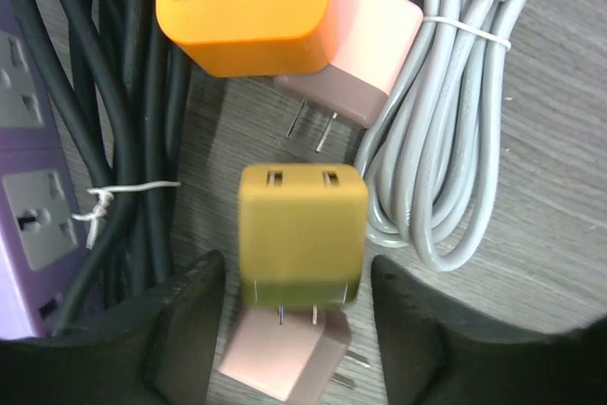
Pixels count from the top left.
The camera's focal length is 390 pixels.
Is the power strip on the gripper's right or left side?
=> left
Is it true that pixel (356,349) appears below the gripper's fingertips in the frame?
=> yes
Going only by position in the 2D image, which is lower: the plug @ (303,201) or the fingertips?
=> the fingertips
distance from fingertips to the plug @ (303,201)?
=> ~4 cm
